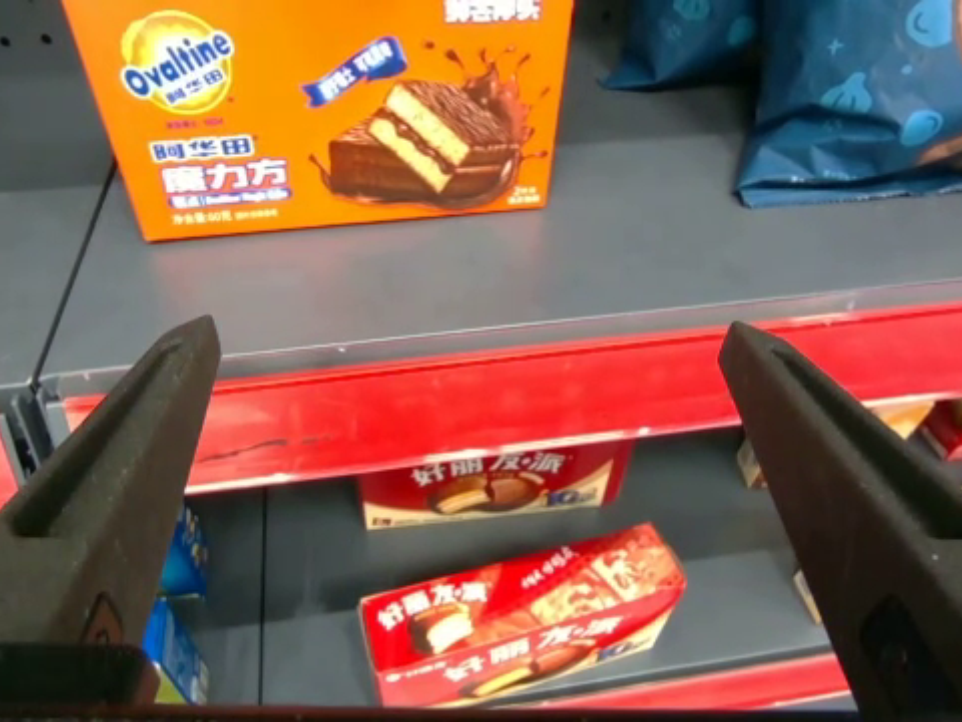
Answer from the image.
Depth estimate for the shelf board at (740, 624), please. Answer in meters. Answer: 0.589m
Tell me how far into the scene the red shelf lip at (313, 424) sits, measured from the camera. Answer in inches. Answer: 9.3in
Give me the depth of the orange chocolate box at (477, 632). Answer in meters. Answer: 0.474m
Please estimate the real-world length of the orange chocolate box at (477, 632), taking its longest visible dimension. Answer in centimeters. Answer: 24.4cm
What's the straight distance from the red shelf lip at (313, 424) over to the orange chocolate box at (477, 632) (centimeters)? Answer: 30.4cm
